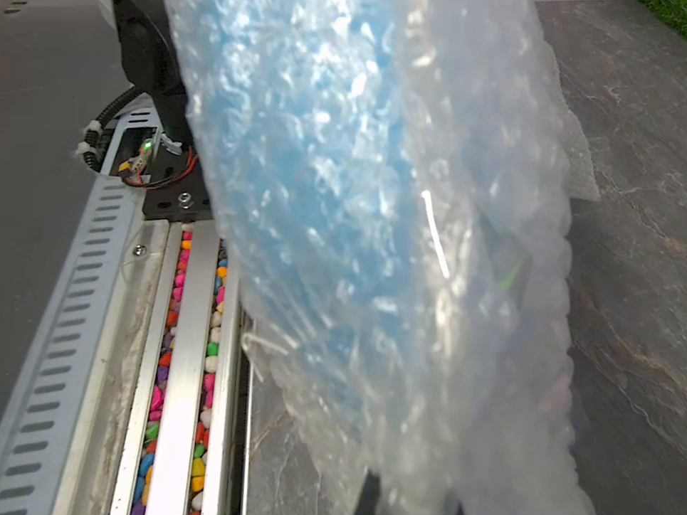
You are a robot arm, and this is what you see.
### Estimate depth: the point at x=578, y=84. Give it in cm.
50.2

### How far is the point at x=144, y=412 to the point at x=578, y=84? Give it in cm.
50.6

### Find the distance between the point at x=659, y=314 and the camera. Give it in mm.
338

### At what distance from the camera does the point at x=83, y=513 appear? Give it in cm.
29.6

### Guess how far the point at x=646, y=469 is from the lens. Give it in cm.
28.3

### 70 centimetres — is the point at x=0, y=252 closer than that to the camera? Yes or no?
Yes.

